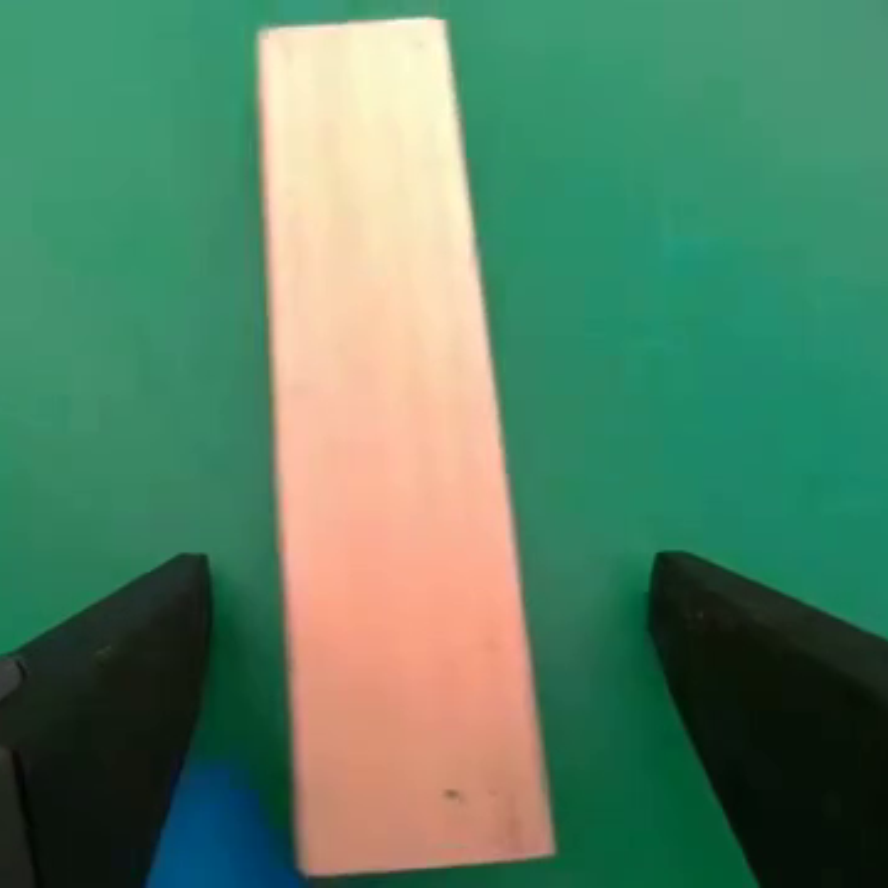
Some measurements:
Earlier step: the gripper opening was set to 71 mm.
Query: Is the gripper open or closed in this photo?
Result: Open
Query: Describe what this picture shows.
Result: Two dark gripper fingers are spread on either side of a long pale tan-pink bar on a green surface, with a blue patch at the lower left.
Query: Point the gripper at the spot at (218, 827): going by the camera picture, up or down? Answer in a sentence.
Result: For the jaws to point directly at the spot at (218, 827), the camera frame direction is down.
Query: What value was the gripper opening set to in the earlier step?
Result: 71 mm
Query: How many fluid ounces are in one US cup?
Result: One US cup contains 8 US fluid ounces.
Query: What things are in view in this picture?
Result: Pale bar, dark gripper fingers, green surface, blue patch
